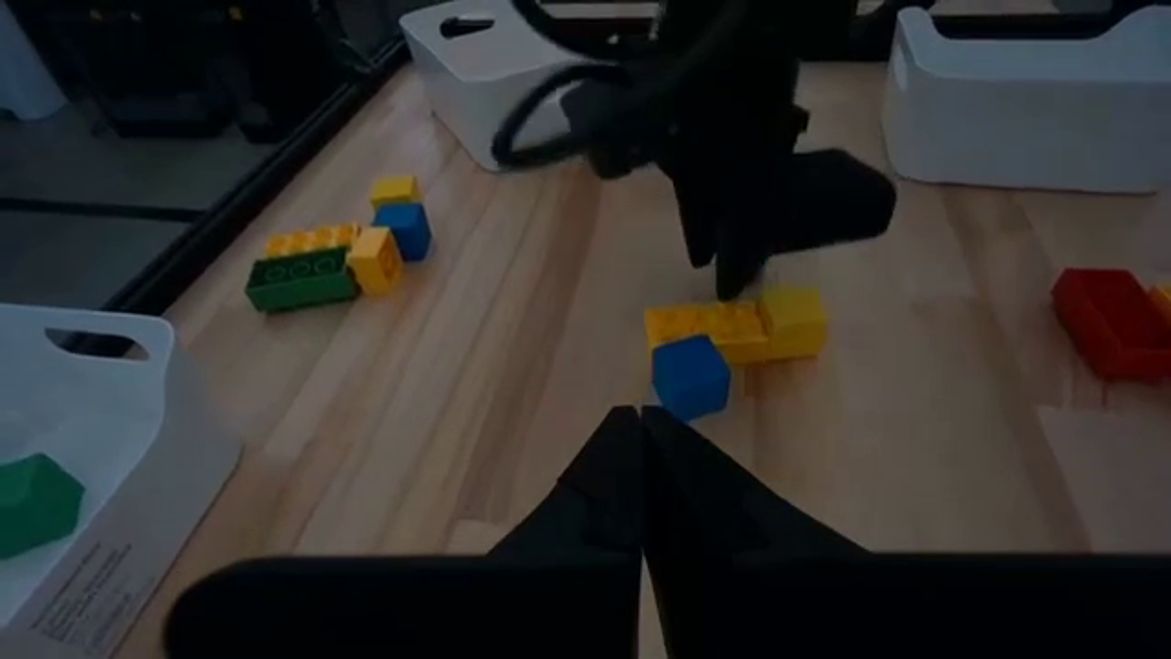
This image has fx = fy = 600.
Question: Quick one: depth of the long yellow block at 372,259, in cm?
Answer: 37.3 centimetres

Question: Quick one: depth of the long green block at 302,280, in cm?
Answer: 37.4 centimetres

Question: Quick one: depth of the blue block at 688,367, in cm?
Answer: 29.4 centimetres

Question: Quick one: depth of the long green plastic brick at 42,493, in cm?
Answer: 26.9 centimetres

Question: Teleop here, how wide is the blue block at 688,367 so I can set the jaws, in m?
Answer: 0.037 metres

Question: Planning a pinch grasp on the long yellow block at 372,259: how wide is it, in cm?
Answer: 3.2 centimetres

